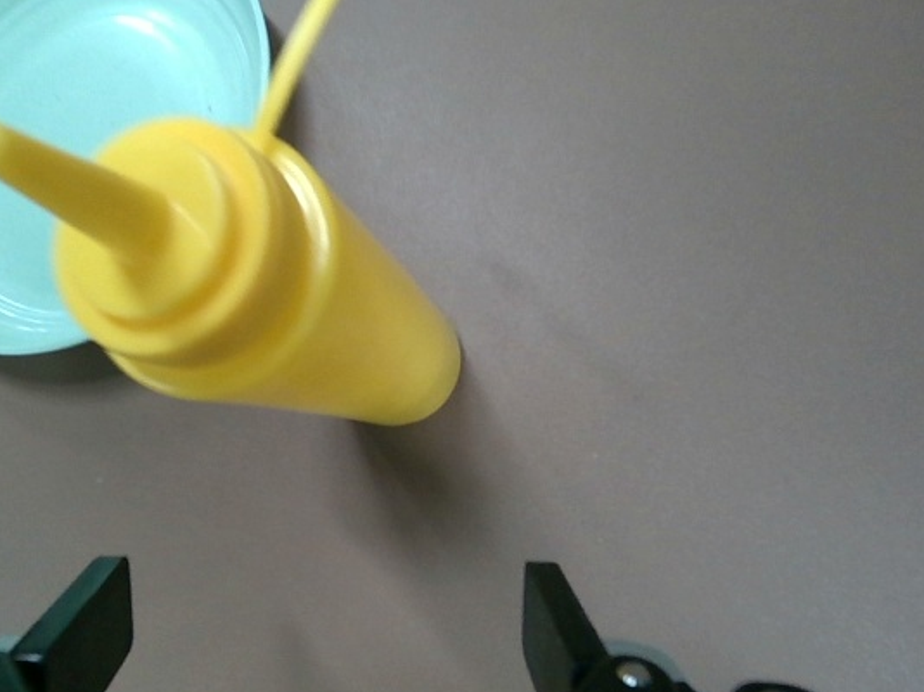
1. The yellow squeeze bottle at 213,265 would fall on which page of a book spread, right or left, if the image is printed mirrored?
right
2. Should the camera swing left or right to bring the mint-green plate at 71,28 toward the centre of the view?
left
